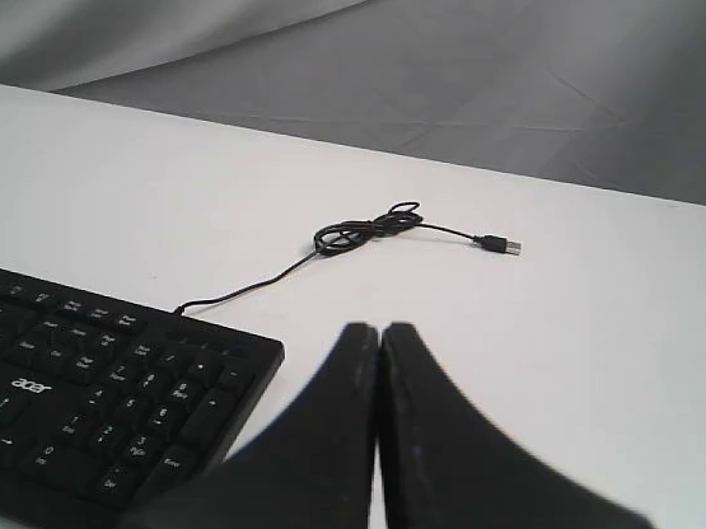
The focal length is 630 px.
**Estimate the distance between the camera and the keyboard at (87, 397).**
In this image, the depth of the keyboard at (87, 397) is roughly 34.0 centimeters.

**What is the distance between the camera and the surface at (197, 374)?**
The z-distance from the camera to the surface at (197, 374) is 35.8 centimeters.

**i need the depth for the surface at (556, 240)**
The depth of the surface at (556, 240) is 52.2 centimeters.

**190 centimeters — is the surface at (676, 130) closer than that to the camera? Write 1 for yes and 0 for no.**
1

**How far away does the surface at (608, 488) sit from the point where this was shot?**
The camera sees the surface at (608, 488) at a depth of 32.8 centimeters.

